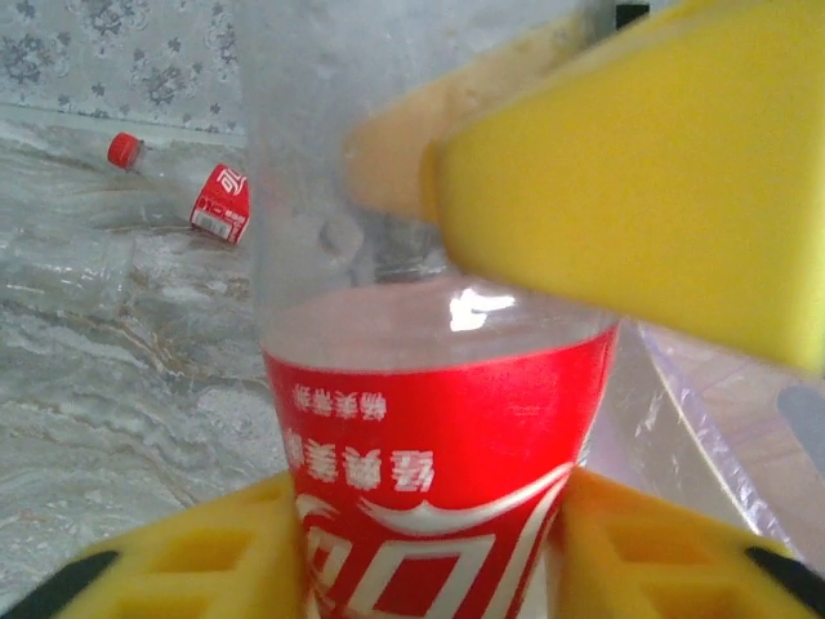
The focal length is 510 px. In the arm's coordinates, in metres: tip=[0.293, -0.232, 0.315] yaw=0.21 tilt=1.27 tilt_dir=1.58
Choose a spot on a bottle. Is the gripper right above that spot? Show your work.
Bottle: pixel (75, 274)
Where the gripper would land: (425, 500)
Gap right in the image ≈ -0.141 m
Gap up in the image ≈ 0.251 m
Image right, in the arm's axes = (cos(yaw), sin(yaw)) = (cos(0.21), sin(0.21)) = (0.978, 0.208)
Image up, in the arm's axes = (-sin(yaw), cos(yaw)) = (-0.208, 0.978)
Move = gap right * image right + gap up * image up = -0.141 * (0.978, 0.208) + 0.251 * (-0.208, 0.978) = (-0.190, 0.216) m
Target = tip + move = (0.293, -0.232) + (-0.190, 0.216) = (0.103, -0.016) m
Distance to move = sqrt((-0.190)^2 + 0.216^2) = 0.288 m
Lined up (within 0.02 m)? 0.288 >= 0.02, so no
